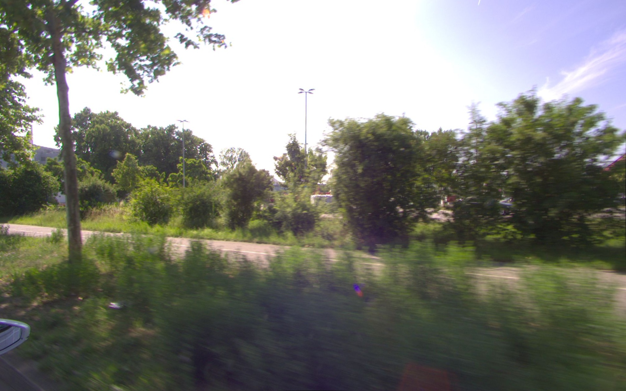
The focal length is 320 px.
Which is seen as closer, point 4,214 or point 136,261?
point 136,261

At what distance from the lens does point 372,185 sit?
10.7m

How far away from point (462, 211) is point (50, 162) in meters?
49.7

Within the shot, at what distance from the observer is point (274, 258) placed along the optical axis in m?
8.30

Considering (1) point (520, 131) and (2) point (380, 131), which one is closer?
(1) point (520, 131)

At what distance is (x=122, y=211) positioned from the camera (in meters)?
19.6

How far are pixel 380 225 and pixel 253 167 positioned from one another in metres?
6.77

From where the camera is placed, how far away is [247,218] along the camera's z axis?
14.7 m

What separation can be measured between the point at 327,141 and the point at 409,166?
2.59 metres

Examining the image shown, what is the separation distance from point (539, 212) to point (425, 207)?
2863 mm

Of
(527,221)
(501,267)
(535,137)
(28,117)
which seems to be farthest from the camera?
(28,117)

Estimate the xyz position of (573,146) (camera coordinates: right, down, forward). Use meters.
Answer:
(6.85, -1.39, 8.45)

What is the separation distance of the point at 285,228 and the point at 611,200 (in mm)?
9516

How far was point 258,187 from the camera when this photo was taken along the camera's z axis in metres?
14.0

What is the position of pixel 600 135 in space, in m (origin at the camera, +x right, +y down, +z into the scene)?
(7.04, -1.55, 7.85)

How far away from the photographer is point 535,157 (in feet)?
26.6

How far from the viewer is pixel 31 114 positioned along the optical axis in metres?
18.7

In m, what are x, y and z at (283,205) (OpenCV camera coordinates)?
(-1.16, 0.14, 12.43)

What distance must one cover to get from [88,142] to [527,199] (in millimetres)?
82721

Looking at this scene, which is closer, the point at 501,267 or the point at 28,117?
the point at 501,267

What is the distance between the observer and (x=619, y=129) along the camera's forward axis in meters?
7.58

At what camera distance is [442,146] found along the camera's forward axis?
9403mm

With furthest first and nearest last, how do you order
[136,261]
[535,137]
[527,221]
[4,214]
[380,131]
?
1. [4,214]
2. [380,131]
3. [527,221]
4. [535,137]
5. [136,261]
